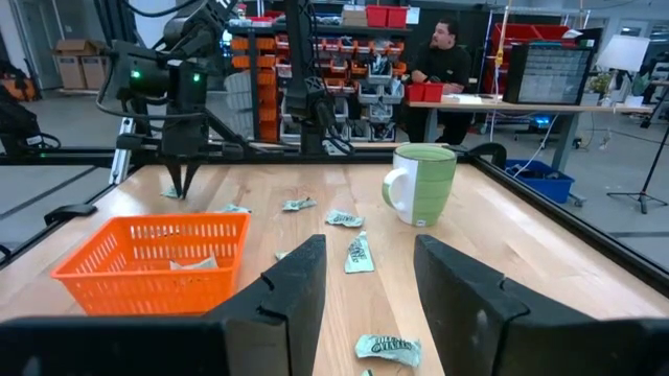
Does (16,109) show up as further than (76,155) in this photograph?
No

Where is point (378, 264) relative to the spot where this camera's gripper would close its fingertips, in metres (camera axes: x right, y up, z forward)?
(0.041, -0.069, 0.294)

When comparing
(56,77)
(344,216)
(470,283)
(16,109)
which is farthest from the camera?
(56,77)

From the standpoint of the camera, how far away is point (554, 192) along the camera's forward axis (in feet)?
8.036

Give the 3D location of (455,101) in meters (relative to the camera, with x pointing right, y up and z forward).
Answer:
(0.813, 0.614, 2.299)

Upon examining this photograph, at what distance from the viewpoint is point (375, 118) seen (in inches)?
88.81

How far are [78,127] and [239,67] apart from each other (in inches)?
87.02

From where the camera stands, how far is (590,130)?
4415 mm

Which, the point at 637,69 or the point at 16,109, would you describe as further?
the point at 637,69

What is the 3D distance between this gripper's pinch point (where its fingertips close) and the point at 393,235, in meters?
0.368

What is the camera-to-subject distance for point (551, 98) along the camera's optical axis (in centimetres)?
232.7

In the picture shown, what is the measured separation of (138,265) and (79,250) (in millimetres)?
76

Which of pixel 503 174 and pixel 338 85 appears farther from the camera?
pixel 338 85

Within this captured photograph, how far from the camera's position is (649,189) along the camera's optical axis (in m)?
2.869

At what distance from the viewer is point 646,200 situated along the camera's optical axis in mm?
2695

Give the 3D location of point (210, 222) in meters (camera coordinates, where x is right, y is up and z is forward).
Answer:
(-0.142, -0.036, 0.383)

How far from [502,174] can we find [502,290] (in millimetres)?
672

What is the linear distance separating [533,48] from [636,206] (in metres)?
1.548

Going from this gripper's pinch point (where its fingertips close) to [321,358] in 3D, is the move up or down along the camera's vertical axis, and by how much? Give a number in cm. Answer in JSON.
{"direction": "down", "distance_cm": 11.9}

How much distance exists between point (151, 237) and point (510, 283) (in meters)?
0.396

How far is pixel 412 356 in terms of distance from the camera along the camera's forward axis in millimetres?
267

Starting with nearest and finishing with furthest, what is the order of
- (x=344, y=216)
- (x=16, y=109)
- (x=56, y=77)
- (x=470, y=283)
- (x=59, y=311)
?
(x=470, y=283), (x=59, y=311), (x=344, y=216), (x=16, y=109), (x=56, y=77)

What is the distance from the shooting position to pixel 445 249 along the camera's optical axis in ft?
0.304

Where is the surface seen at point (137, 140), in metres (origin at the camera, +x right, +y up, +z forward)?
(-0.299, 0.077, 0.505)

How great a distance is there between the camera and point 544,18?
15.302 feet

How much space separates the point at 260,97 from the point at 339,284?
2.346 meters

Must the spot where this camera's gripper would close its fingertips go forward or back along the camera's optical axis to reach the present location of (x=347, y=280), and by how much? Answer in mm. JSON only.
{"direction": "forward", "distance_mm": 265}
